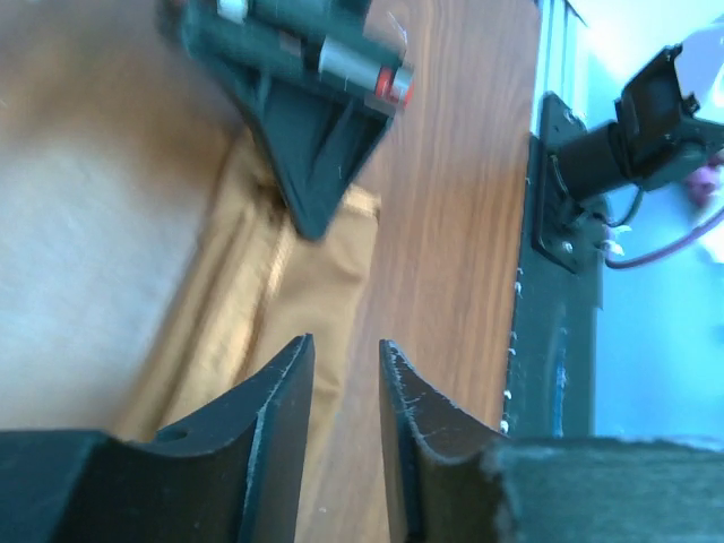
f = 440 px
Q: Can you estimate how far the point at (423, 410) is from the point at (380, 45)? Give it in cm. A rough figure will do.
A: 15cm
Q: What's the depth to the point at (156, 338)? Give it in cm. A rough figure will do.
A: 20cm
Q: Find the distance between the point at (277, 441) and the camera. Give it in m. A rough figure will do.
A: 0.08m
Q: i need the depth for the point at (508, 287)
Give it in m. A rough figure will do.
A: 0.37m
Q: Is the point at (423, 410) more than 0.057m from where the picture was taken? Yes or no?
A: yes
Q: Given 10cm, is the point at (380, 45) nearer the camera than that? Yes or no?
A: no
